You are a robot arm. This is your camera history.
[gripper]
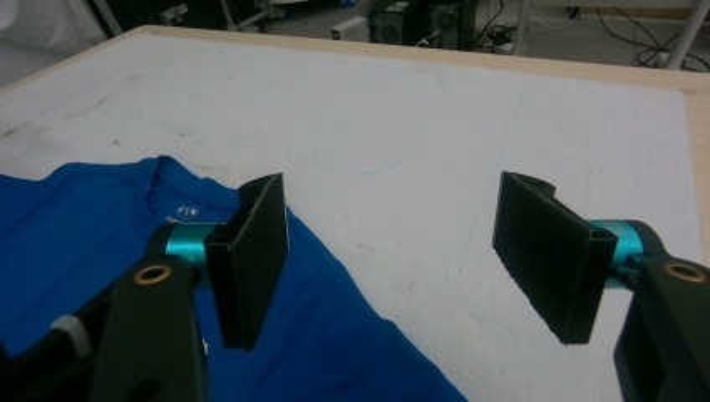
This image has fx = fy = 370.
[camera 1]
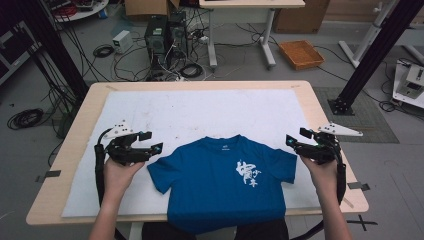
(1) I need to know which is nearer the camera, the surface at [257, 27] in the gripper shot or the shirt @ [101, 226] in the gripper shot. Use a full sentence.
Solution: The surface at [257, 27] in the gripper shot and the shirt @ [101, 226] in the gripper shot differ in depth, and the closer of them is the shirt @ [101, 226] in the gripper shot.
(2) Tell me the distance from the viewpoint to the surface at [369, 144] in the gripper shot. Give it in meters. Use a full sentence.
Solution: From where the picture was taken, the surface at [369, 144] in the gripper shot is about 0.319 metres away.
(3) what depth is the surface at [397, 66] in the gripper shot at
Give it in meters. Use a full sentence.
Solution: The camera is separated from the surface at [397, 66] in the gripper shot by 0.420 metres.
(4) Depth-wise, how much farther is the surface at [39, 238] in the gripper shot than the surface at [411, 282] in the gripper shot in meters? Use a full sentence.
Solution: The difference in camera distance, the surface at [39, 238] in the gripper shot minus the surface at [411, 282] in the gripper shot, is 0.068 metres.
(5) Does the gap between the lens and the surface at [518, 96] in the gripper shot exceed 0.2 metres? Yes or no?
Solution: yes
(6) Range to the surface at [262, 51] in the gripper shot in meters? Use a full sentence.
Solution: The surface at [262, 51] in the gripper shot sits 0.510 metres from the camera.
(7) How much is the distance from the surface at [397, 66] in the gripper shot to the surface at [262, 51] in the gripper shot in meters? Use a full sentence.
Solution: Going straight from the surface at [397, 66] in the gripper shot to the surface at [262, 51] in the gripper shot covers 0.209 metres.
